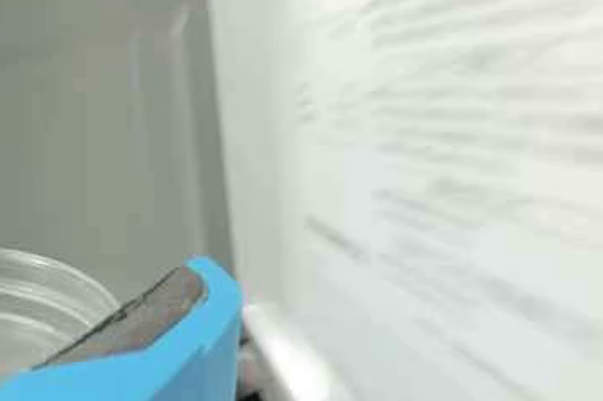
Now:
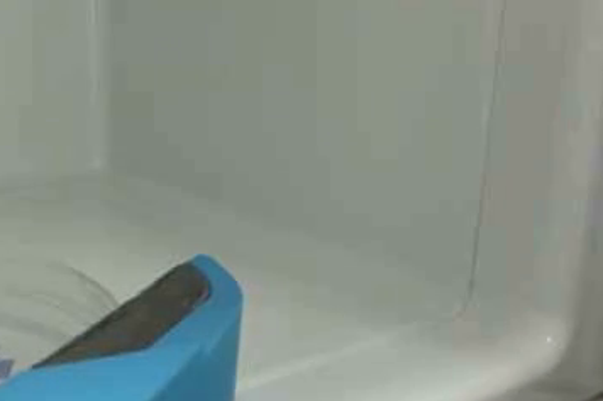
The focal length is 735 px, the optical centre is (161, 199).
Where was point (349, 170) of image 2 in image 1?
[89, 228]
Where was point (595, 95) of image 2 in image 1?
[194, 165]
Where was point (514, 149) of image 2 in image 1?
[166, 200]
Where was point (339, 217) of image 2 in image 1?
[89, 261]
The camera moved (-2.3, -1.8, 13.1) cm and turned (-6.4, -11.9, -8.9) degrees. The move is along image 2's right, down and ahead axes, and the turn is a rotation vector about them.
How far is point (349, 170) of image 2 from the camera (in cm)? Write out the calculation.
Same point in image 1: (89, 228)
Lens distortion: small
Without the rotation = (89, 228) rotated by (6.4, 11.9, 8.9) degrees = (245, 146)
Parallax in x = 245 − 349 = -104 px
Pixels from centre = 245 − 161 = 84 px
Depth = (focal length × move right − pixels from centre × move ahead) ÷ parallax = (735 × (-2.3) − 84 × 13.1) ÷ (-104) = (-1690.5 − 1100.4) ÷ (-104) = -2790.9 ÷ (-104) = 26.8 cm
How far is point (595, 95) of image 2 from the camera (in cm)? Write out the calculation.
Same point in image 1: (194, 165)
Lens distortion: too large to triangulate
Depth ≈ 19.3 cm
